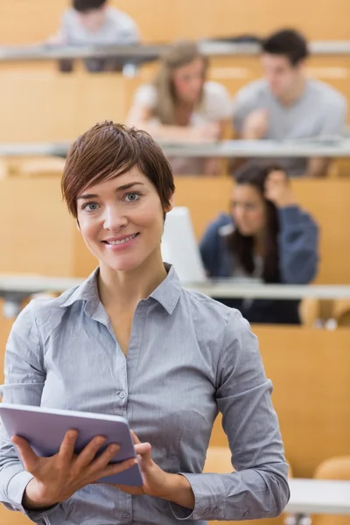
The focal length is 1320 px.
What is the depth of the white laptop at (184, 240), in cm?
320.5
